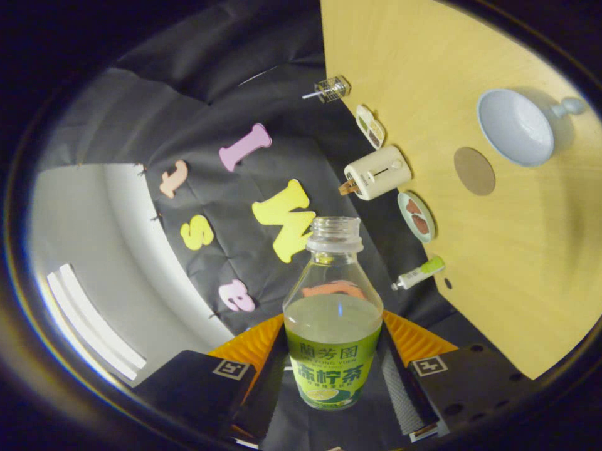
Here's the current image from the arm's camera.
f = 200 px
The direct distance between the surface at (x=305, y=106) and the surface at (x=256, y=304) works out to 125 cm.
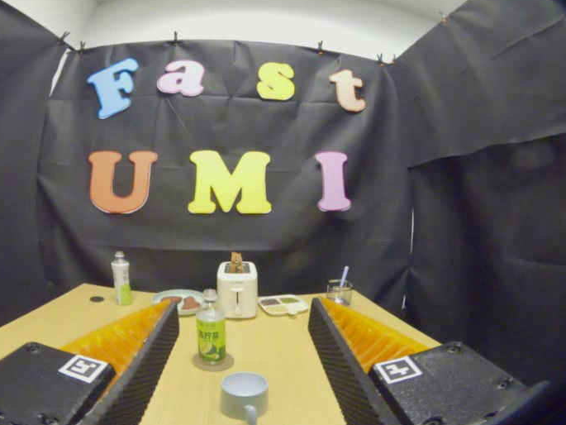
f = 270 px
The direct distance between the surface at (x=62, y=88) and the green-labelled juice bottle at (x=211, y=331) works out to 141 cm.
